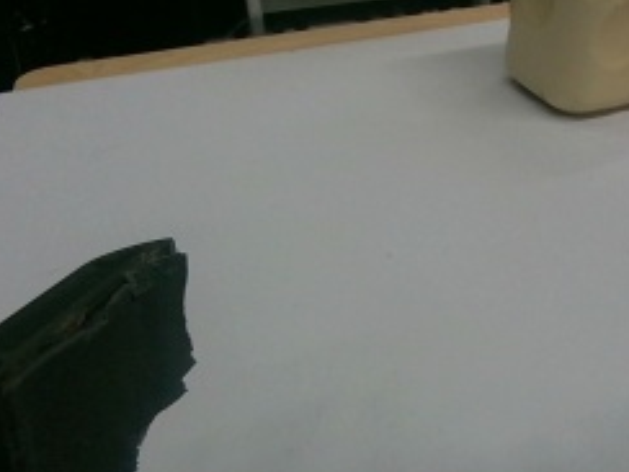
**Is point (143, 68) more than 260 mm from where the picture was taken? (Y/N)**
Y.

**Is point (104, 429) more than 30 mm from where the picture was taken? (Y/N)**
Y.

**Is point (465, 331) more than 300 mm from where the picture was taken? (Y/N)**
N.

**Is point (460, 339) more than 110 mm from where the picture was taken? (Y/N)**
Y.

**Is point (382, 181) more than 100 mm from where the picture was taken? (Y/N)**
Y.

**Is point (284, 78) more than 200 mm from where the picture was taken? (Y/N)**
Y.

